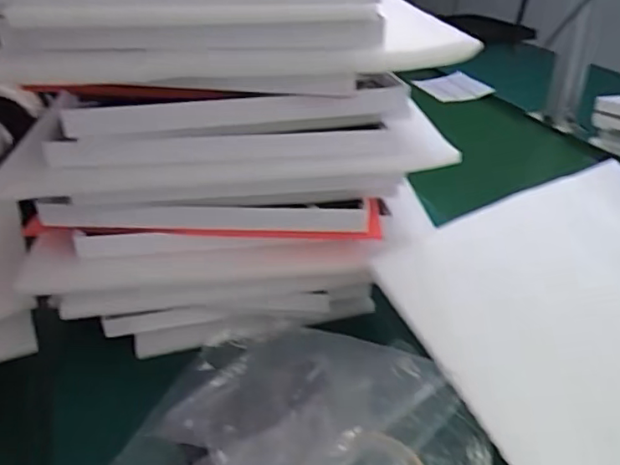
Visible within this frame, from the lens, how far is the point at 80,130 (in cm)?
40.2

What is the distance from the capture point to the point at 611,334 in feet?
1.594

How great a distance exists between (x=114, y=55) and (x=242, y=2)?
0.297ft

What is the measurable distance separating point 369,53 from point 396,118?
0.249ft

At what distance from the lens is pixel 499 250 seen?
0.483 metres

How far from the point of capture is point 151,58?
38.5cm

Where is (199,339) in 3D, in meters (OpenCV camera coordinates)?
(-0.100, 0.096, 0.533)

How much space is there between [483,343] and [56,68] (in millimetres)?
403

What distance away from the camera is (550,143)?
101.0 cm

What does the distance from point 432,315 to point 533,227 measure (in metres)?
0.117

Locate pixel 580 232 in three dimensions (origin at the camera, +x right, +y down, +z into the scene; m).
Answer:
(0.230, 0.000, 0.482)

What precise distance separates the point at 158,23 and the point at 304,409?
0.285m

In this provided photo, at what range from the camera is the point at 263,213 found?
447mm

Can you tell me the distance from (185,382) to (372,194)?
219mm

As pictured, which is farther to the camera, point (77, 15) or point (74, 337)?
point (74, 337)

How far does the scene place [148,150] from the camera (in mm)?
417

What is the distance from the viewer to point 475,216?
1.573ft

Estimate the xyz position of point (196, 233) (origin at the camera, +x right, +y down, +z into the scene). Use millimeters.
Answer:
(-88, 1, 453)

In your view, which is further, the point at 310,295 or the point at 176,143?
the point at 310,295

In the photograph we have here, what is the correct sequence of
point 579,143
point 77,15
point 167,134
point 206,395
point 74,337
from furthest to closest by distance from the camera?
point 579,143, point 74,337, point 206,395, point 167,134, point 77,15

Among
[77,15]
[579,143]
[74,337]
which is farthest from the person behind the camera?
[579,143]

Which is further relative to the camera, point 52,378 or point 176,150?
point 52,378

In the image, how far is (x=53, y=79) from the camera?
395 millimetres
